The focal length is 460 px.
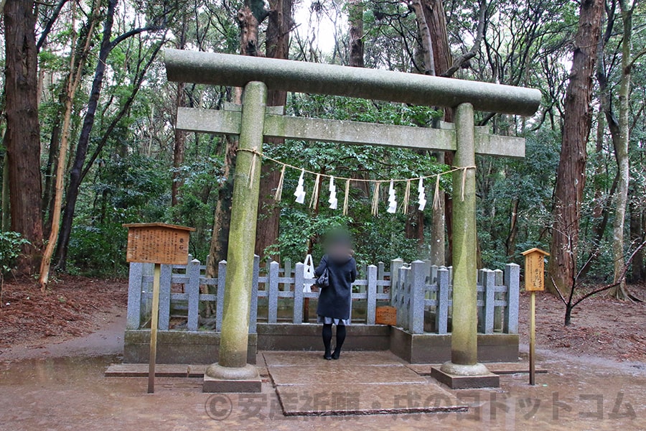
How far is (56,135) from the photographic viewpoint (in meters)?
17.3

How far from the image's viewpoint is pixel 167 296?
6.18 metres

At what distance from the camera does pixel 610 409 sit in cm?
509

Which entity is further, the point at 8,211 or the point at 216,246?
the point at 8,211

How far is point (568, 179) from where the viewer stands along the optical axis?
1447cm

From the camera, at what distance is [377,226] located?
11.3 meters

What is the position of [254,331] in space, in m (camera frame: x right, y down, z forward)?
(-0.92, 1.55, 6.15)

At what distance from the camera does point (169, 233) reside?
520 centimetres

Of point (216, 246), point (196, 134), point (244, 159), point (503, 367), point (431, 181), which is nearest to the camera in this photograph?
point (244, 159)

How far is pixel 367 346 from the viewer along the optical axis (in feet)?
24.3

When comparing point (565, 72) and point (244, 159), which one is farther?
point (565, 72)

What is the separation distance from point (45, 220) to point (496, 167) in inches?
797

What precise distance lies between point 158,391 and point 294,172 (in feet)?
17.0

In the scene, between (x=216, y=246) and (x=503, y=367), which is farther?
(x=216, y=246)

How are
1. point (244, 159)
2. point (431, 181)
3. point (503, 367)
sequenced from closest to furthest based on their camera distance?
point (244, 159) → point (503, 367) → point (431, 181)

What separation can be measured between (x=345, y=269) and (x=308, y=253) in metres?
1.95

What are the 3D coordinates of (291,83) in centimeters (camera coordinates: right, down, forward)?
(-40, -165, 577)

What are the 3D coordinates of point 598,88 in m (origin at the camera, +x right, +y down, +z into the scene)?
(12.22, -5.61, 20.39)

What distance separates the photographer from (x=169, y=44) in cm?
2095

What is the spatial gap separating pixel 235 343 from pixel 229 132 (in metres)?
2.48

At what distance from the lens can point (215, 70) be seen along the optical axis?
5.51 m

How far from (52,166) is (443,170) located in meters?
17.0

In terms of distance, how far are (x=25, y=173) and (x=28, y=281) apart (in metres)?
3.08
